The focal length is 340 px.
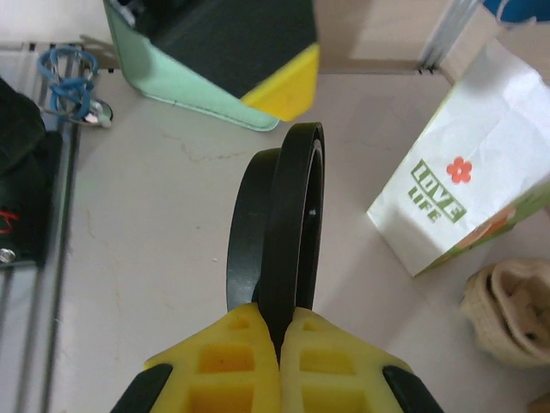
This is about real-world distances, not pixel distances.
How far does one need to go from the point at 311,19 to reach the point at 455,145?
0.27m

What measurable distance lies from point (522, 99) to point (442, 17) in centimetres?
56.4

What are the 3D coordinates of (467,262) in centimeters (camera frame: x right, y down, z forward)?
(27.0, 7.8, 46.5)

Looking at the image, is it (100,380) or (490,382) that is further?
(490,382)

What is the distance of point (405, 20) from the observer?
69.1 cm

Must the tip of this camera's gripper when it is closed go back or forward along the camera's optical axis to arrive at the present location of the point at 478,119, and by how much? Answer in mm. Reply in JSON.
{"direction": "forward", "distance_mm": 203}

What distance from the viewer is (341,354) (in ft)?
0.23

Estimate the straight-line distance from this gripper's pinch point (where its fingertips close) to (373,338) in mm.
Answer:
335

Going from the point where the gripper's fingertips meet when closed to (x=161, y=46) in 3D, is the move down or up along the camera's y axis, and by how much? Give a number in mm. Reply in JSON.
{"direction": "up", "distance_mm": 86}

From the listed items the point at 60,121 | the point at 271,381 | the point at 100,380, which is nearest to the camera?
the point at 271,381

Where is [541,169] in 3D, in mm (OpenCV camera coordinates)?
(212, -29, 264)

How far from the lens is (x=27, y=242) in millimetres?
370

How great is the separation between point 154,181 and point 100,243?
0.11 meters

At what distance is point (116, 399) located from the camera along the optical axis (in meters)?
0.31

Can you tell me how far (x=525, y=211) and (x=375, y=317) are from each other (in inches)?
8.10

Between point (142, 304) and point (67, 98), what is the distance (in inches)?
12.65

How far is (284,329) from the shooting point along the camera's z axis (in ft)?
0.27

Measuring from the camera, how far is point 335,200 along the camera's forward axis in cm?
48.8

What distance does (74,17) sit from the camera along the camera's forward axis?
54.9 cm

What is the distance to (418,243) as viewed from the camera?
0.41m

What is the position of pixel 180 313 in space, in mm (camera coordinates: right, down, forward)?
(-101, 117, 367)

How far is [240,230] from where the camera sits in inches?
3.75

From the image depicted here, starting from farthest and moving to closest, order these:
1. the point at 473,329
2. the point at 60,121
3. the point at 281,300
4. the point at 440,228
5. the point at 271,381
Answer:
the point at 60,121 → the point at 473,329 → the point at 440,228 → the point at 281,300 → the point at 271,381

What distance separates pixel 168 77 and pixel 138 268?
281 millimetres

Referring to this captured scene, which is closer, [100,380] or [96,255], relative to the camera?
[100,380]

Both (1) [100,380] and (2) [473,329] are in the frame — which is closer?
(1) [100,380]

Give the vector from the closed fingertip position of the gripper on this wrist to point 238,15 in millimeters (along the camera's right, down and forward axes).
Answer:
(-13, -96, 15)
